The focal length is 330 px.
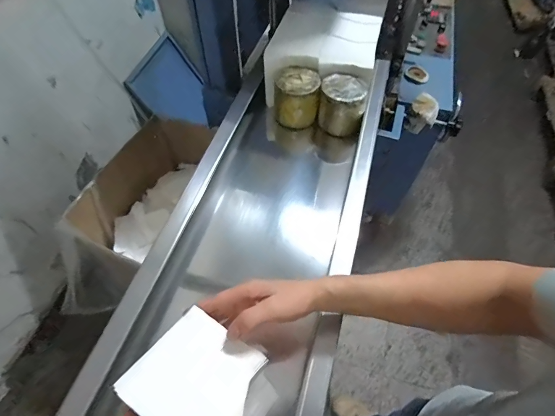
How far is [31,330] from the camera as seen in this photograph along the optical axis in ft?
4.068

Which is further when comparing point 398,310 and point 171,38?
point 171,38

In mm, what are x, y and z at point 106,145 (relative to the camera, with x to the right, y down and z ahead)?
(-696, -253, 1337)

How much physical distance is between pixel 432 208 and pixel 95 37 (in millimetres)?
1660

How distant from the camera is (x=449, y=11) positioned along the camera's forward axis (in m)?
1.280

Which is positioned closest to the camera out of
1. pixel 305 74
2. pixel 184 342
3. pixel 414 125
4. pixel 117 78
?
pixel 184 342

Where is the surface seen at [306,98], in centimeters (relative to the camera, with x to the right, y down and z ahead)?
(5.9, -22.1, 66.6)

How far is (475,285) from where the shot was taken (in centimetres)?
35.6

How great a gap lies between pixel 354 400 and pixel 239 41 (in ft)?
4.245

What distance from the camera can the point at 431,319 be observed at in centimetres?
38.9

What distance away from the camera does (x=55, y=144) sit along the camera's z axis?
119.2 cm

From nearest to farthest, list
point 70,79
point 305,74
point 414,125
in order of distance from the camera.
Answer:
point 305,74, point 414,125, point 70,79

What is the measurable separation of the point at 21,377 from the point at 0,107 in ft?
3.148

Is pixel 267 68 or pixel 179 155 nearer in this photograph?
pixel 267 68

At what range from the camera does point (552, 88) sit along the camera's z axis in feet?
6.568

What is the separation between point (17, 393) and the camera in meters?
1.205

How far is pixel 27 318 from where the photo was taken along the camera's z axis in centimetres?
122.6

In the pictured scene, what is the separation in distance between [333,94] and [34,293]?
1.295m

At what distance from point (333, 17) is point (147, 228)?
0.733 meters

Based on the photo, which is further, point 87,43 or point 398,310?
point 87,43

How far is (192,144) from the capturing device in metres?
1.086

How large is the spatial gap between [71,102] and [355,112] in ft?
3.486

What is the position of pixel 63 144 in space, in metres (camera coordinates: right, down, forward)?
(-0.786, -0.235, 1.208)
